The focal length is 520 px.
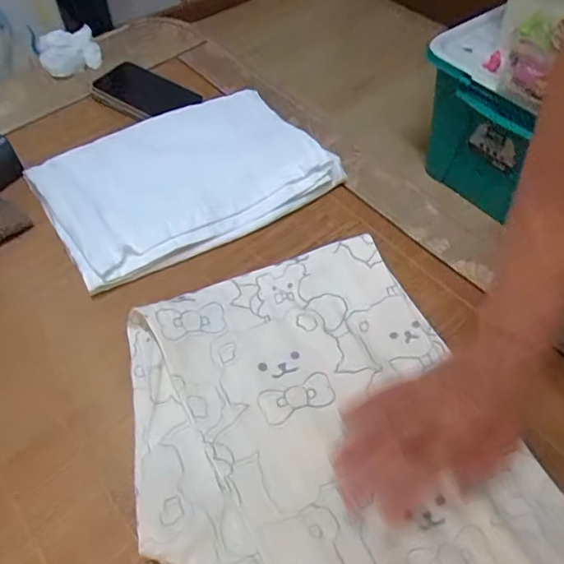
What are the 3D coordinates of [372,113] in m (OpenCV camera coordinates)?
(0.262, -0.490, 1.519)

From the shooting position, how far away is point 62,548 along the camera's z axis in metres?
0.382

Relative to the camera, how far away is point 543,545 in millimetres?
379

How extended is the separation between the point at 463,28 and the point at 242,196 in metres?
0.815

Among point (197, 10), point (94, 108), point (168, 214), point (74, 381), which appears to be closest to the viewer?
point (74, 381)

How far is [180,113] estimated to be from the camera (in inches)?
24.51

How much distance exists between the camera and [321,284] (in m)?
0.516

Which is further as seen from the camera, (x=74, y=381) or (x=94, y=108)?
(x=94, y=108)

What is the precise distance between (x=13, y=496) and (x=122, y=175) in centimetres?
32.6

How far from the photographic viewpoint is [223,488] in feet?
1.307

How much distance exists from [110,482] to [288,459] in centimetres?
14.3

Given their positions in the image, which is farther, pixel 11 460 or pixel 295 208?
pixel 295 208

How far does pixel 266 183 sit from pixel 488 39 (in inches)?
32.17

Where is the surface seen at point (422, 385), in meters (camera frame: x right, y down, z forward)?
(0.104, 0.076, 0.386)

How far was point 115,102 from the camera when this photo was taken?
686 millimetres

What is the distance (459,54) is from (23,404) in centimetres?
104.9

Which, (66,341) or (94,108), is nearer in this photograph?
(66,341)

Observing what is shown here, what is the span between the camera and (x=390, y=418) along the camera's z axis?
0.373 m

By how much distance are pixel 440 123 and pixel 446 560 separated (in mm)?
931

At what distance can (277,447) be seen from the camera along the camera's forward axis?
0.417 meters

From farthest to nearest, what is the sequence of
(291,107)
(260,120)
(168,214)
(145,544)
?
1. (291,107)
2. (260,120)
3. (168,214)
4. (145,544)

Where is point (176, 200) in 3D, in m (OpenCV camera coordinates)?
(-0.110, -0.086, 0.546)

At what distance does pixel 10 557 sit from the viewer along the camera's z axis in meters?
0.376
